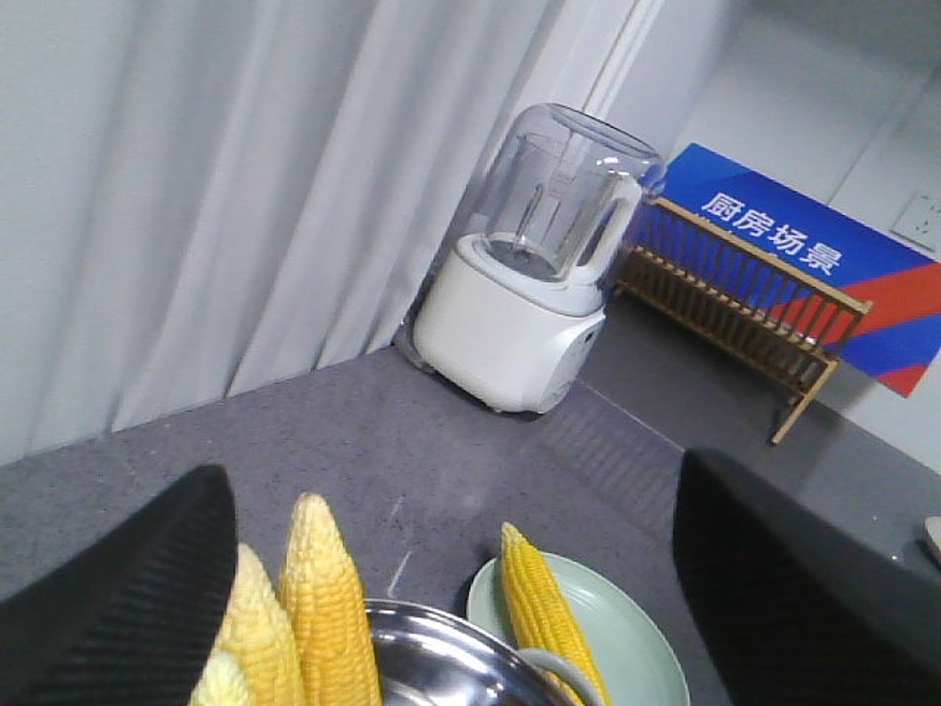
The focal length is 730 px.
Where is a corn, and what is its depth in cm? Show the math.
Position in the image: (540, 614)
Edge pixels: (514, 634), (569, 608)
Apparent span = √((569 − 514)² + (634 − 608)²) = 61 px
True span ≈ 4.8 cm
Distance from the camera = focal length × true span / apparent span = 730 × 4.8 / 61 = 57.4 cm
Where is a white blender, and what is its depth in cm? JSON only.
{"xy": [510, 316], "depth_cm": 86.5}
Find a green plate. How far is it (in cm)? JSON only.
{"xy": [635, 661], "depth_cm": 63.5}
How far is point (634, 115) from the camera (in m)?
1.198
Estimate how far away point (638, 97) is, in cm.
117.3
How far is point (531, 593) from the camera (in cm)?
59.5
